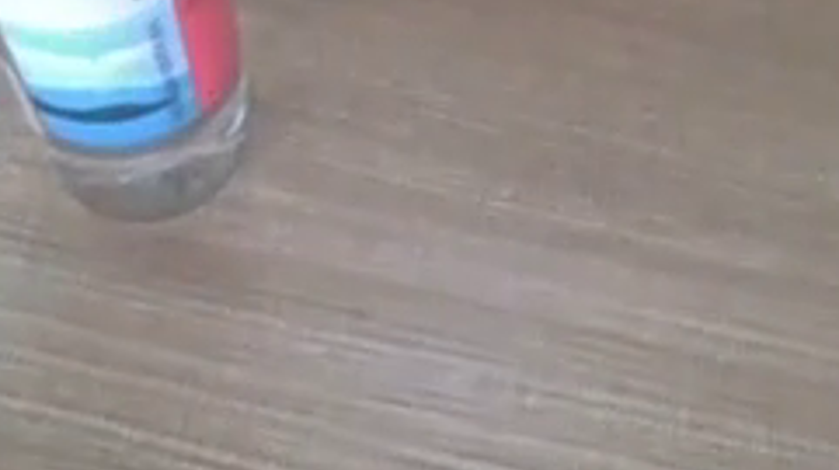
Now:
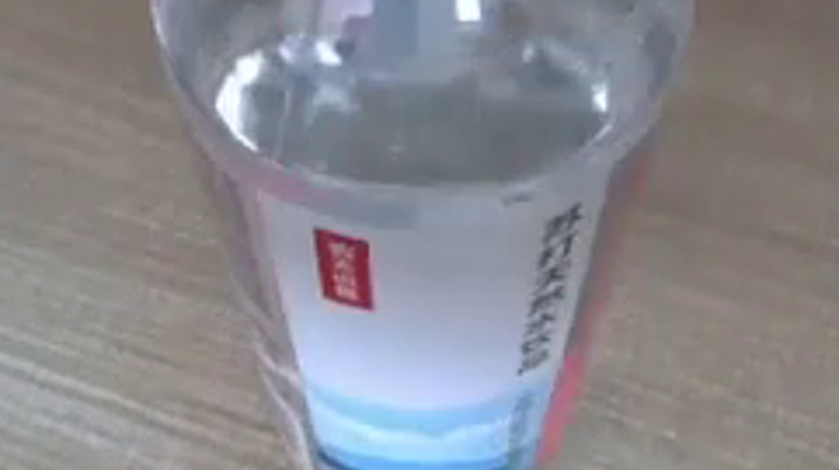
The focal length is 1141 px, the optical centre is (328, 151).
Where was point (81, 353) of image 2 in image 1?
out of view
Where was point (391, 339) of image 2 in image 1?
out of view
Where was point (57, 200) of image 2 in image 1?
out of view
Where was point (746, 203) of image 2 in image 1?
out of view
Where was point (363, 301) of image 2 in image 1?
out of view
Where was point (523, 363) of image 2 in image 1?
out of view
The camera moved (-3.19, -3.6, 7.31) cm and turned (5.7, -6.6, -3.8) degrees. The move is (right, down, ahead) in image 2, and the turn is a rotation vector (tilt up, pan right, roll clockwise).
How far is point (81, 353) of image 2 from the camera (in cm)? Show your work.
In image 1: out of view, so can't triangulate
Estimated depth ≈ 25.5 cm
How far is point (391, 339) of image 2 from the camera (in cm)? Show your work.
In image 1: out of view, so can't triangulate
Estimated depth ≈ 12.5 cm
